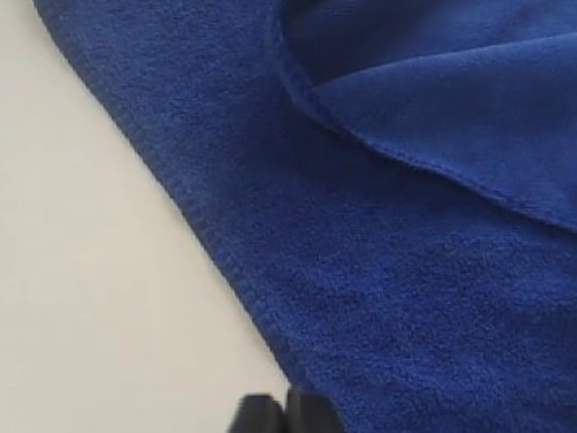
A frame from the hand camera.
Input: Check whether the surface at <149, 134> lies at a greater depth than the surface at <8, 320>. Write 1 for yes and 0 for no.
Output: 1
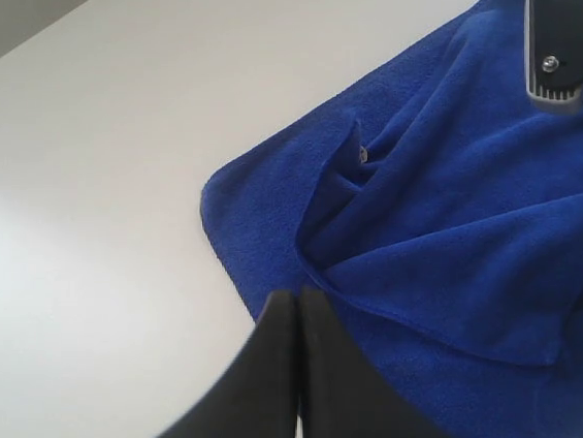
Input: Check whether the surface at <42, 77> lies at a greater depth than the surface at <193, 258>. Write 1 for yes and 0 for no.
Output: 1
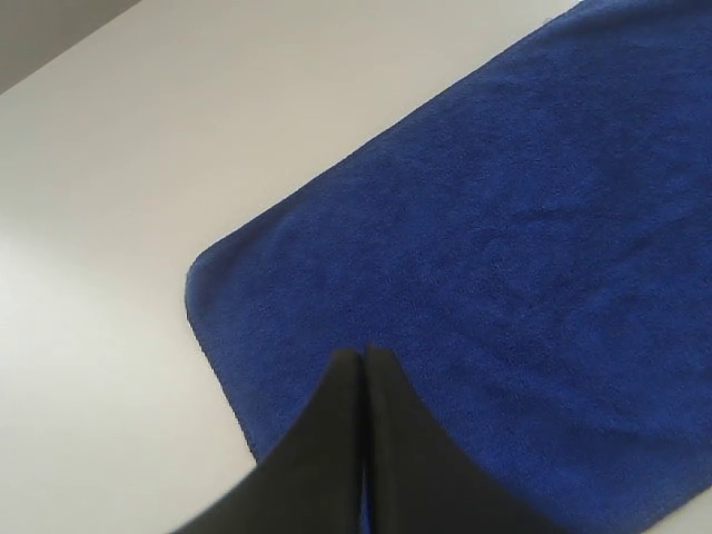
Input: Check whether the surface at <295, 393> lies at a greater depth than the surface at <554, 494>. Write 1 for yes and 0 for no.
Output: 1
